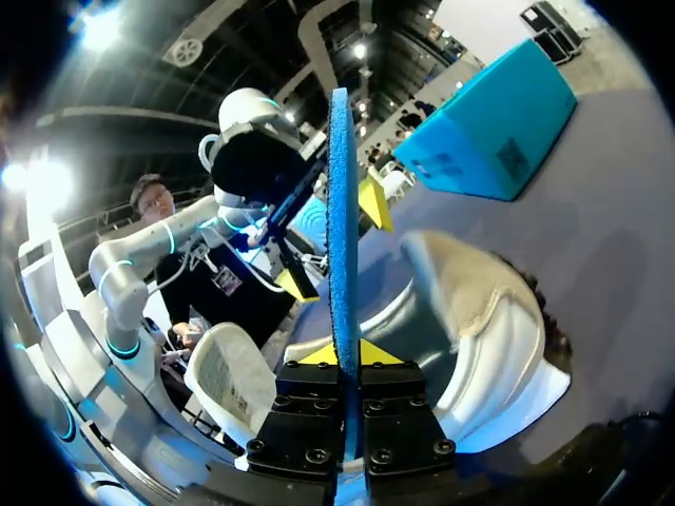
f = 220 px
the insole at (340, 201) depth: 7.2 centimeters
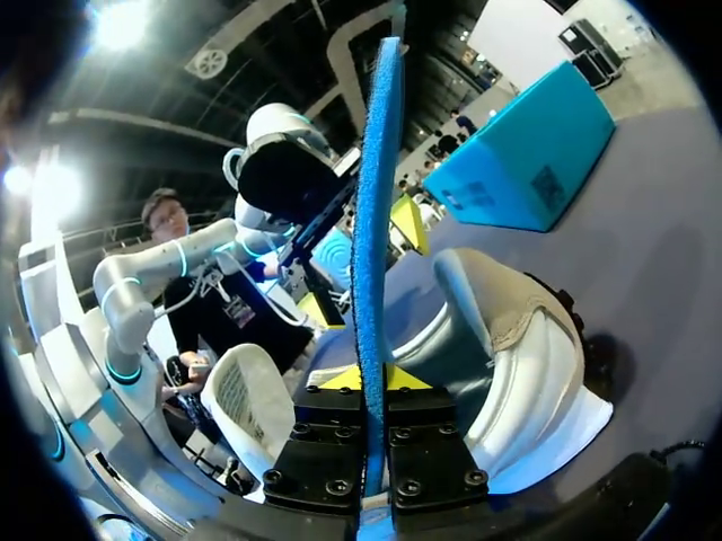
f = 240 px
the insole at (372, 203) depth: 7.1 centimeters
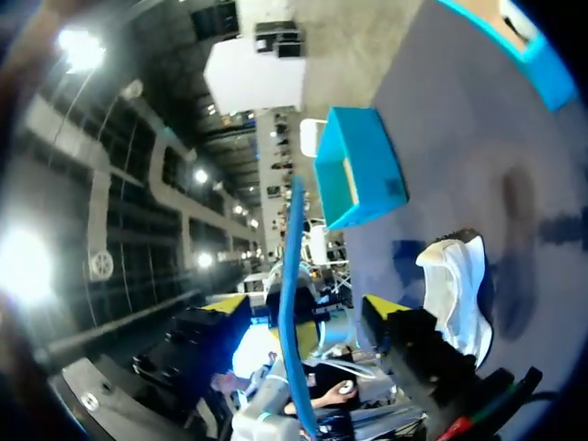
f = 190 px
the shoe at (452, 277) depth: 22.5 centimeters
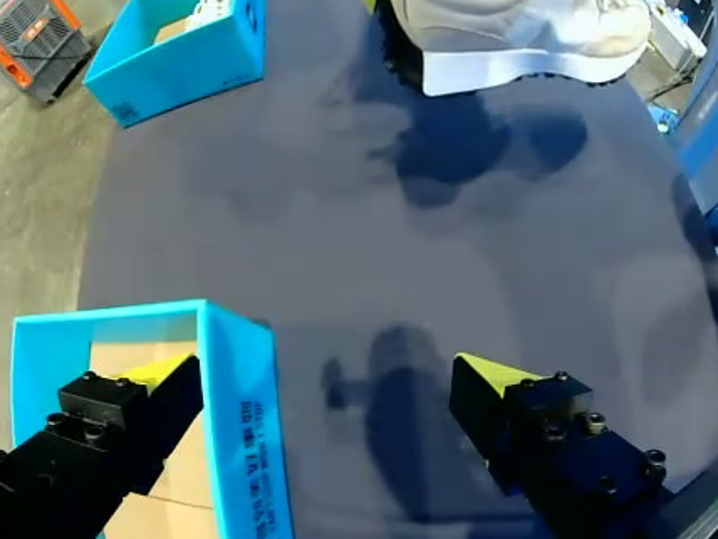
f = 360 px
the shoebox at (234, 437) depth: 24.9 centimeters
